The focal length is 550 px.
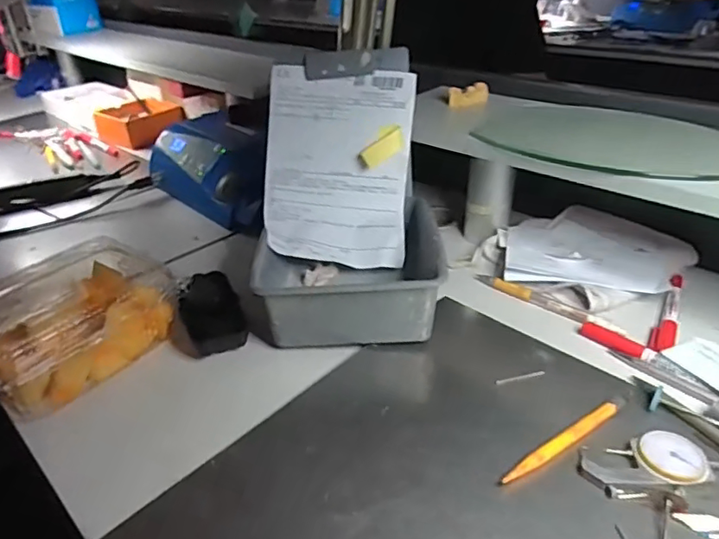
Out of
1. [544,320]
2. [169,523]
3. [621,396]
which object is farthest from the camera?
[544,320]

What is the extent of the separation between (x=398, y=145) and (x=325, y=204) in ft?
0.316

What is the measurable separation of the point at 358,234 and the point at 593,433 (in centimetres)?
28.7

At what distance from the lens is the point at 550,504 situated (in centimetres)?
34.6

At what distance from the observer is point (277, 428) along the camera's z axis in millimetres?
399

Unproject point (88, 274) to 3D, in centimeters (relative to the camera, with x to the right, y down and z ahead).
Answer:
(-26.5, 0.5, 52.2)

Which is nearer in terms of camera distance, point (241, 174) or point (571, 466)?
point (571, 466)

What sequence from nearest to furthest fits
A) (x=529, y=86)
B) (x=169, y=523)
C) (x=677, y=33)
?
(x=169, y=523) → (x=529, y=86) → (x=677, y=33)

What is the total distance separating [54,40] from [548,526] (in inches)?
61.47

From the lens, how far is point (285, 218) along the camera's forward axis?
1.878 ft

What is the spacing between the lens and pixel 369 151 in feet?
1.873

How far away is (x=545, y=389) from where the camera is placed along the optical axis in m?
0.433

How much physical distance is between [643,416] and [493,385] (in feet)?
0.340

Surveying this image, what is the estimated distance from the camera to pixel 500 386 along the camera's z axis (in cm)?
43.6

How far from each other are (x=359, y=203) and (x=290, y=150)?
0.299 feet

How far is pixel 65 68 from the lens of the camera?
1.352 m

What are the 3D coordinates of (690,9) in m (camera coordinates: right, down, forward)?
(0.989, -0.784, 1.740)

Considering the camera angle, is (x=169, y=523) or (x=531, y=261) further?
(x=531, y=261)

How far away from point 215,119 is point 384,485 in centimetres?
67.7

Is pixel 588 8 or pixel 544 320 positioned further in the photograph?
pixel 588 8

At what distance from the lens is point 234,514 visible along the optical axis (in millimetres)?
346

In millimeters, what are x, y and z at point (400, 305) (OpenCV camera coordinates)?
(33, 29, 453)

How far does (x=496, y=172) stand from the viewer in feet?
1.975
